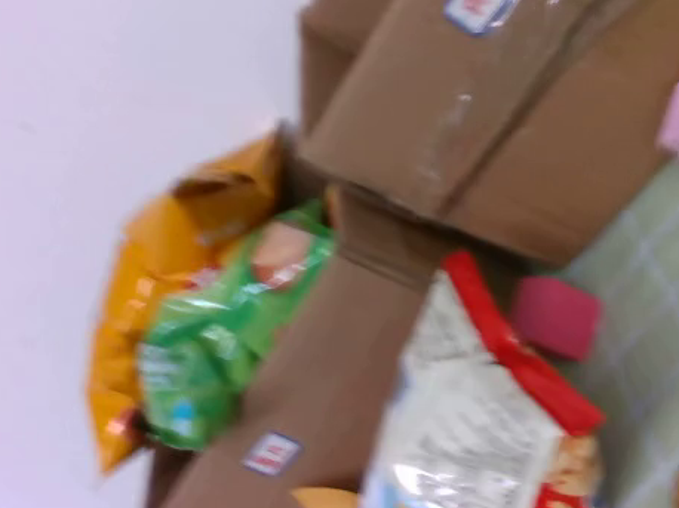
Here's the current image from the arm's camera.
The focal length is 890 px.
The spot at pixel (396, 366) further away than the spot at pixel (52, 107)? Answer yes or no.

No.

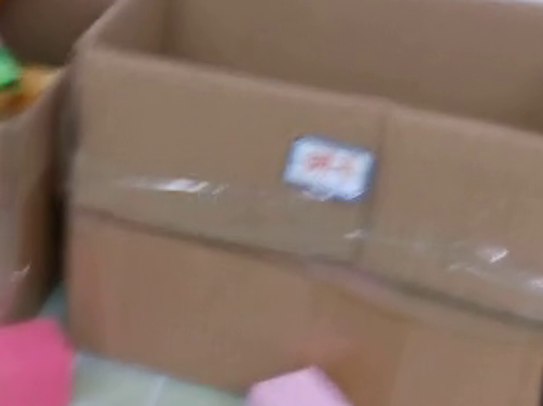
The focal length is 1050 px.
The spot at pixel (421, 37) further away than the spot at pixel (39, 76)? Answer yes or no.

Yes.

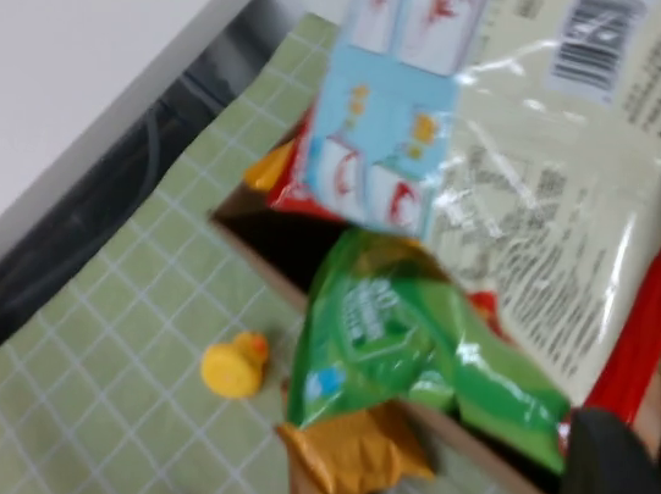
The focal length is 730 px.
The spot at pixel (248, 101) further away than the spot at pixel (210, 361)? Answer yes or no.

Yes.

